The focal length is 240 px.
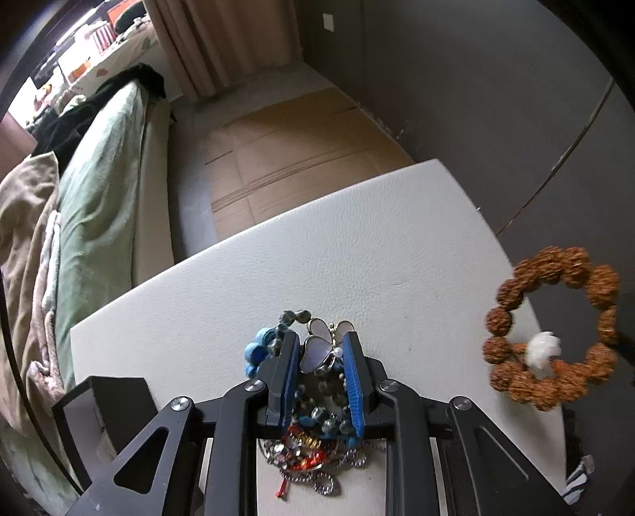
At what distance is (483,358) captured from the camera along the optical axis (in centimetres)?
12.7

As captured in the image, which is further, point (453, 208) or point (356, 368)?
point (453, 208)

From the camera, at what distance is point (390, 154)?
2.391 ft

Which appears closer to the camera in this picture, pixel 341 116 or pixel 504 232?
pixel 504 232

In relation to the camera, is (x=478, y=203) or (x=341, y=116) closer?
(x=478, y=203)

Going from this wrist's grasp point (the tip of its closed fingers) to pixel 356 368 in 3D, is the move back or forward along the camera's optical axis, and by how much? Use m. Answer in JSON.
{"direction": "back", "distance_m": 0.040}

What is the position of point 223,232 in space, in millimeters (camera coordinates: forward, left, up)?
(702, 295, 133)

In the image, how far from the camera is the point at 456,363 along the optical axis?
5.13 inches

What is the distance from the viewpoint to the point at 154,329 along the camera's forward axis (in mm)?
159

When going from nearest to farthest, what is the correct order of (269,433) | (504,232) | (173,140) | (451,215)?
1. (269,433)
2. (451,215)
3. (504,232)
4. (173,140)

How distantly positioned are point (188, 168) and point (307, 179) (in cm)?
52.4

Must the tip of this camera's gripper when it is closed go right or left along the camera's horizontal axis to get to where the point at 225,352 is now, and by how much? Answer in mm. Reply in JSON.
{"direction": "left", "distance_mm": 62}

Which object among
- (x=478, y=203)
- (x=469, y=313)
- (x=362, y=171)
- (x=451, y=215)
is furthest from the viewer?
(x=362, y=171)

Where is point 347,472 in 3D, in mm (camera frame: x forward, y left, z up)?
(117, -17, -124)

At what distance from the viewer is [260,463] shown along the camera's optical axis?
0.123 metres

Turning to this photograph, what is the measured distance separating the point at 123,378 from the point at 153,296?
7.3 centimetres

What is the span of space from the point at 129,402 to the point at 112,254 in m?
0.335

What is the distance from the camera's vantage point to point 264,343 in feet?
0.420

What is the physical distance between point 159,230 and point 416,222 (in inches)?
24.34

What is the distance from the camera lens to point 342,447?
121mm

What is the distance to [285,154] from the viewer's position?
2.539ft

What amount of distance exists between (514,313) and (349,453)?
0.145m

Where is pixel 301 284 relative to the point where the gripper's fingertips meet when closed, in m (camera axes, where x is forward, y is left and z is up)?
(0.028, 0.012, 0.029)

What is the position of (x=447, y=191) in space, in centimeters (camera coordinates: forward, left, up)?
(16.6, -10.1, 6.6)

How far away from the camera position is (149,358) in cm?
15.2

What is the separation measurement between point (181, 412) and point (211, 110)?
1358 mm

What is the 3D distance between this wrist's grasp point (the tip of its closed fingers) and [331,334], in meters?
0.012
